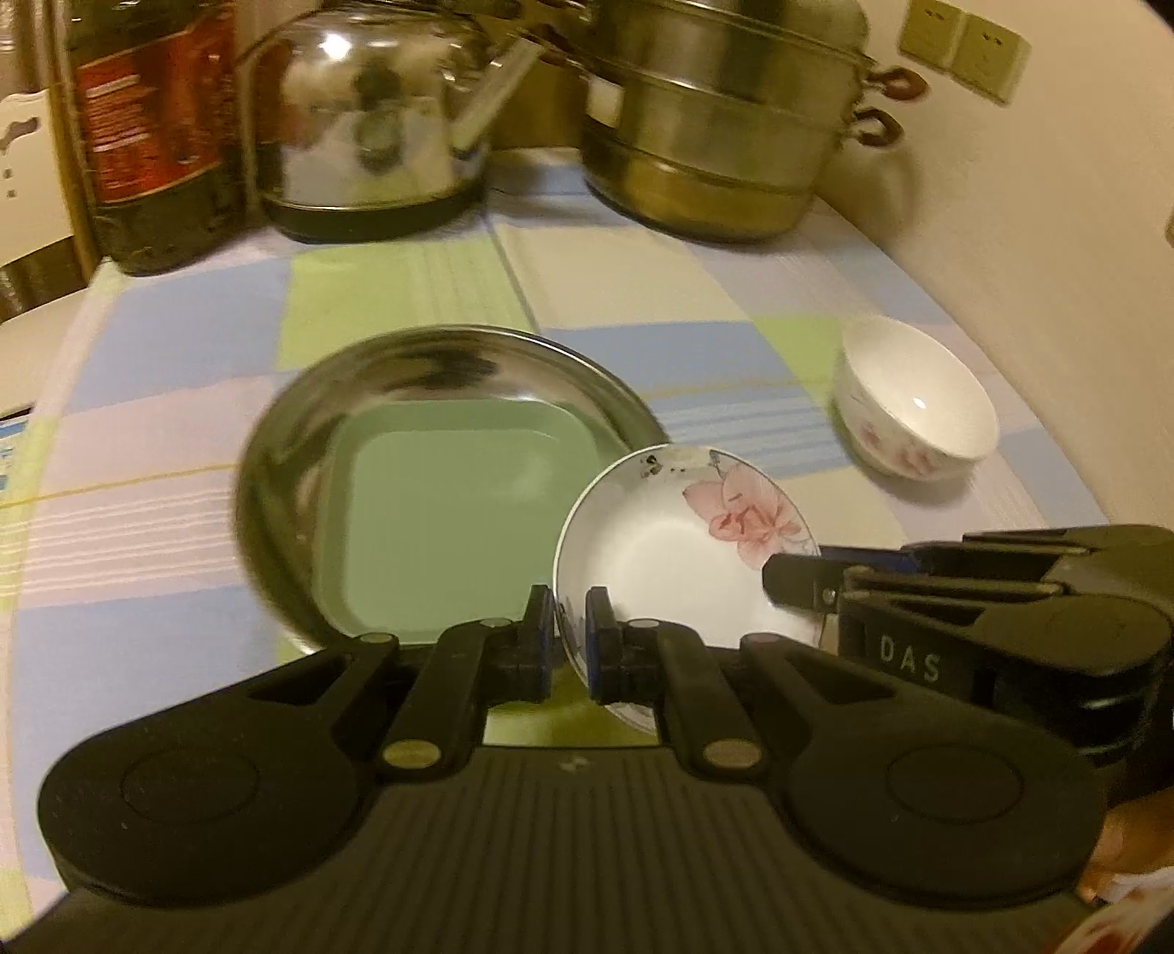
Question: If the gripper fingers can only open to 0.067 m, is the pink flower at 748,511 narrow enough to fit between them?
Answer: yes

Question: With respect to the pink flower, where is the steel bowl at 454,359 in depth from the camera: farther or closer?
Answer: farther

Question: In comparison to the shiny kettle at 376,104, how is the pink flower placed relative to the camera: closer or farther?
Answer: closer

